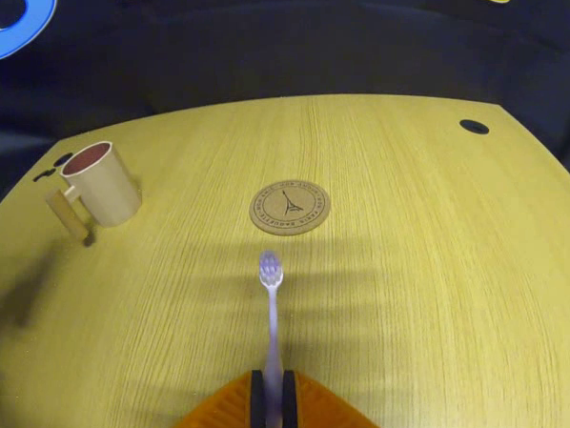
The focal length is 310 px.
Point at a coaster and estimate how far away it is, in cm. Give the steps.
Position in the image: (290, 207)
Opposite edges: (251, 208), (329, 208)
Span in pixels = 329 − 251 = 78 px
Physical span ≈ 8.7 cm
Depth = focal length × physical span / span in pixels = 310 × 8.7 / 78 = 34.6 cm
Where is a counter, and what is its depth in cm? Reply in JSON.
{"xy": [459, 274], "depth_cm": 24.0}
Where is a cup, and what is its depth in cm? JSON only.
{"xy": [105, 183], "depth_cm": 32.3}
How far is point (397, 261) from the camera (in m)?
0.264
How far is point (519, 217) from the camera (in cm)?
26.4
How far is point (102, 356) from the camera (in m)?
0.247
